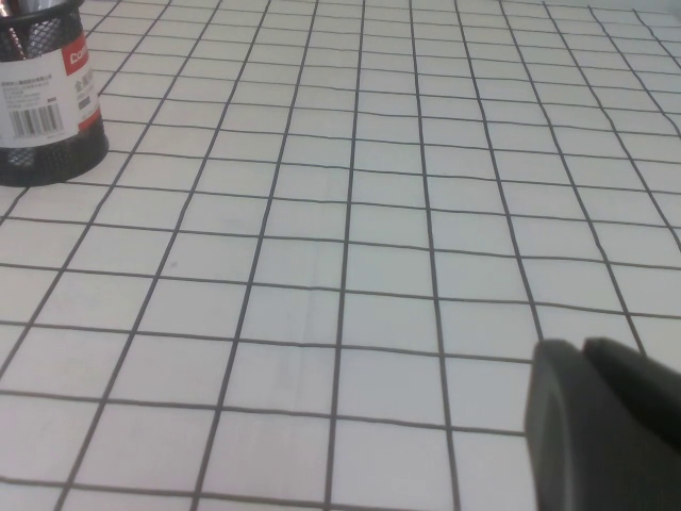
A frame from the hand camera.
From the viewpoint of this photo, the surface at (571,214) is 0.391 m away.
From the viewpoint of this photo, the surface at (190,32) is 0.589 m away.
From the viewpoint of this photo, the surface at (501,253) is 0.359 m away.
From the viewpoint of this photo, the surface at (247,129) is 0.456 m away.
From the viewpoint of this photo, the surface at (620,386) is 0.094 m away.
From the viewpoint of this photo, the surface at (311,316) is 0.314 m away.
